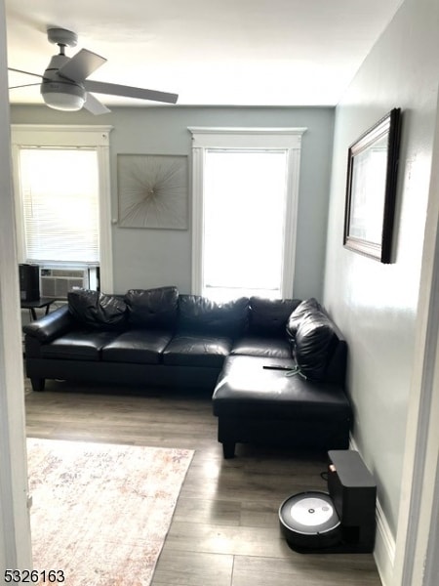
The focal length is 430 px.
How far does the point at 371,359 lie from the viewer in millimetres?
2367

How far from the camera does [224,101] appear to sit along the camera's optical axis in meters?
4.09

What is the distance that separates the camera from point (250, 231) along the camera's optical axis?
4.60 m

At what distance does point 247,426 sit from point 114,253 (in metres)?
2.64

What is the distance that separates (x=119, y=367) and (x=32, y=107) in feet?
9.52

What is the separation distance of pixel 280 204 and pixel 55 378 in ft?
9.09

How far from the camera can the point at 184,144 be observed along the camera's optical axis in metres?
4.46

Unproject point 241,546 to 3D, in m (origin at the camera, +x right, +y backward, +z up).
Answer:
(0.11, -2.14, -1.25)

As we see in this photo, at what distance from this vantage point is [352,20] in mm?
2311

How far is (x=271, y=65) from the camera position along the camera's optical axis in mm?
3059

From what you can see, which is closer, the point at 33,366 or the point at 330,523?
the point at 330,523

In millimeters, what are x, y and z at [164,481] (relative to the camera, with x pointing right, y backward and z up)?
(-336, -2643, -1152)

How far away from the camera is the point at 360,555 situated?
2102 millimetres

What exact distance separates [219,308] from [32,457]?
2134mm

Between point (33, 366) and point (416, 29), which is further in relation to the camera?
point (33, 366)

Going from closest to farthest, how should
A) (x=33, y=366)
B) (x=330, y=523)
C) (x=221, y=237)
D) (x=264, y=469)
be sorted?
(x=330, y=523) < (x=264, y=469) < (x=33, y=366) < (x=221, y=237)

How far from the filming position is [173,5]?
7.24 feet

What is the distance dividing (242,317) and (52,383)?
6.37 feet

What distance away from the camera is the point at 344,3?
213cm

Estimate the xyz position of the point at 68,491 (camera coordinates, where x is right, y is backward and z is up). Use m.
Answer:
(-0.89, -2.54, -1.17)

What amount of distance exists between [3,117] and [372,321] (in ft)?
6.70

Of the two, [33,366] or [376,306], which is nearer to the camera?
[376,306]

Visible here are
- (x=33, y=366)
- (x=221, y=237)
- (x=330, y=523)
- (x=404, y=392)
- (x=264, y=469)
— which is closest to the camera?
(x=404, y=392)
